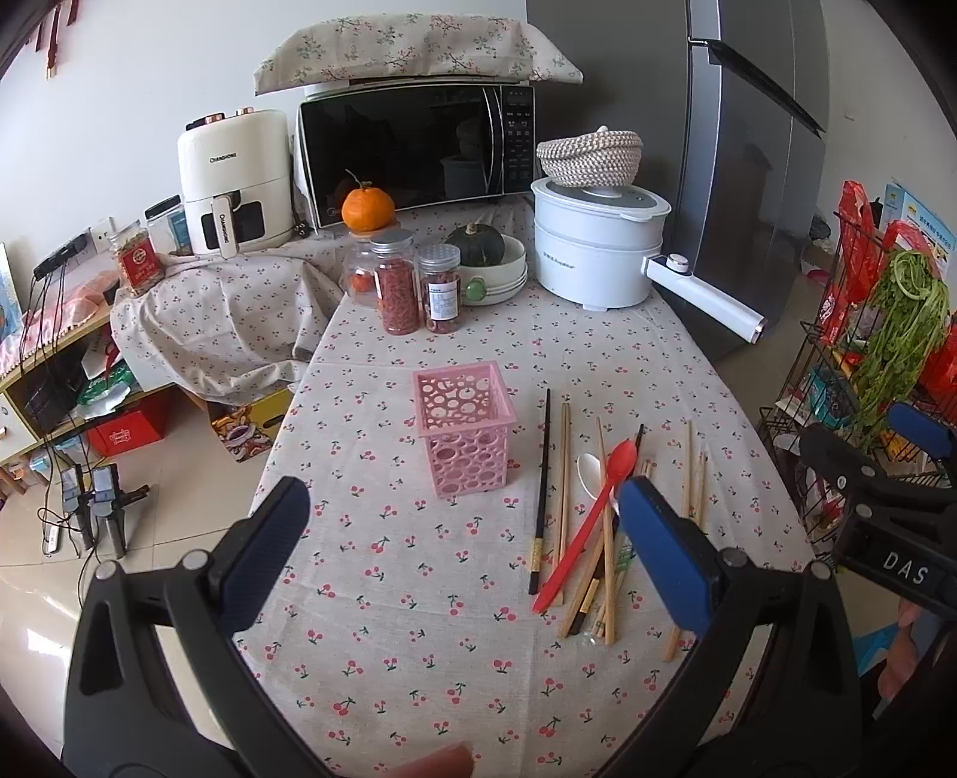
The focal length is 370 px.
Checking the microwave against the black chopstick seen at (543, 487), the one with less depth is the black chopstick.
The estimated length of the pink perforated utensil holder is 0.119 m.
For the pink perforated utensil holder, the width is 0.073 m.
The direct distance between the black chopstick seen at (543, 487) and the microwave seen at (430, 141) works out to 0.597 m.
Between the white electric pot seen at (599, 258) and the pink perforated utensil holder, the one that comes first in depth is the pink perforated utensil holder.
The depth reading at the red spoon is 0.328 m.
